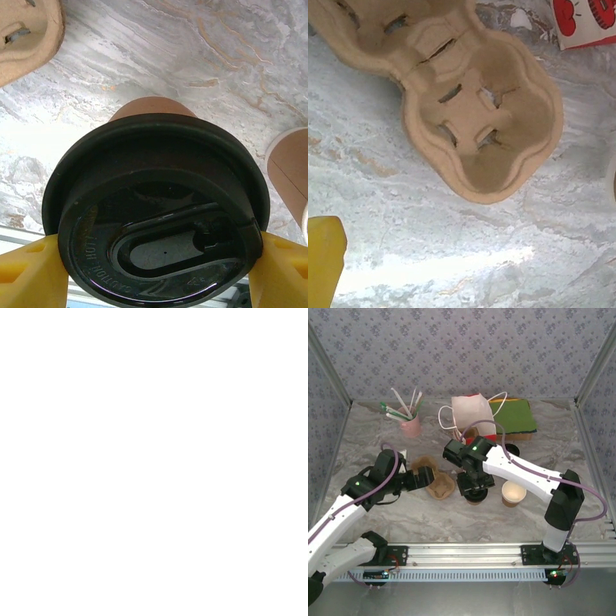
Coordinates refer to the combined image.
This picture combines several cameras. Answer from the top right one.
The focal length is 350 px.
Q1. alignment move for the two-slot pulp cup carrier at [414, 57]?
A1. Jog 6.2 cm to the left and 0.4 cm up.

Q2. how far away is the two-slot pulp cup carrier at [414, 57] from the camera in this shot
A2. It's about 21.3 cm away.

